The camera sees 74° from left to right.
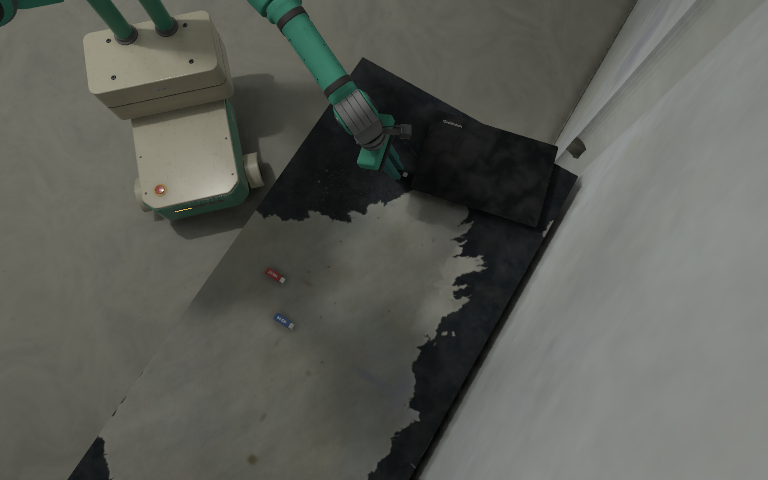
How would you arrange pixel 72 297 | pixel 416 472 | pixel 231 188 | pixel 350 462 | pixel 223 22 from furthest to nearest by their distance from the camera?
pixel 223 22 > pixel 72 297 > pixel 231 188 > pixel 416 472 > pixel 350 462

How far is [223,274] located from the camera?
125.1 cm

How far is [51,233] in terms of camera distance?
6.670 ft

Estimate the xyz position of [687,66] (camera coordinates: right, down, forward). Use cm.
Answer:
(56.5, -32.3, 95.1)

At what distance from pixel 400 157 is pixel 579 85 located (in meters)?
1.26

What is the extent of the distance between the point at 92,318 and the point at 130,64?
3.144 feet

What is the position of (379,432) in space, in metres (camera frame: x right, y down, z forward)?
(-0.010, 0.441, 1.171)

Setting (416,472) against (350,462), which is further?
(416,472)

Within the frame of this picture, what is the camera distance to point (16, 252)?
2.02m

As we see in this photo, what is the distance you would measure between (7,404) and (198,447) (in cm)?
121.7

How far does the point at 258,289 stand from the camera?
1.24 meters

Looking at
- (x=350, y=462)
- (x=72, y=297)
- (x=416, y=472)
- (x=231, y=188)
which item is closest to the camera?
(x=350, y=462)

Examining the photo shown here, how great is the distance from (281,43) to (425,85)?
25.79 inches

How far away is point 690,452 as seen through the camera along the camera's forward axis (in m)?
0.35

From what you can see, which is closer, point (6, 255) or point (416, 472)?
point (416, 472)

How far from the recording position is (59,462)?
184.3 centimetres

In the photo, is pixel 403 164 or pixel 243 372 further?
pixel 403 164

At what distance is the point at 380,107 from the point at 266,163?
2.912 ft

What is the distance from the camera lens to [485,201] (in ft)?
4.18

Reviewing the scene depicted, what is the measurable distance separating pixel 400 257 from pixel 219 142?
3.234ft

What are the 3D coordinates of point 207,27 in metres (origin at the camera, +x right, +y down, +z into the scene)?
(-0.611, -0.735, 1.770)

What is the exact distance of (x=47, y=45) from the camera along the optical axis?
87.45 inches

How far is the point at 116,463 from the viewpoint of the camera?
3.786ft
